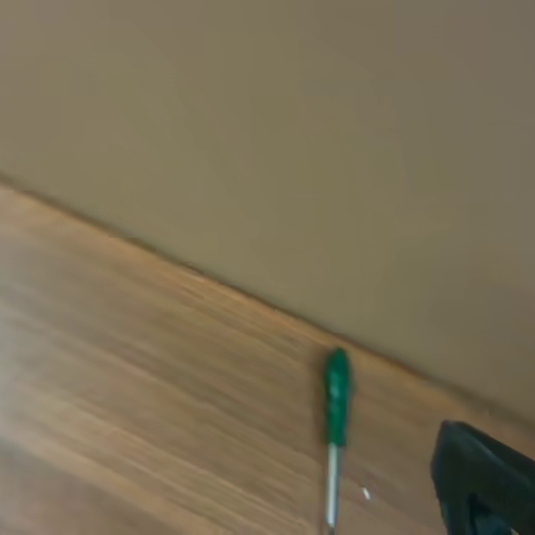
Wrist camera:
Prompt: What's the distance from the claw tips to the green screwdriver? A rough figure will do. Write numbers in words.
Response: thirty centimetres

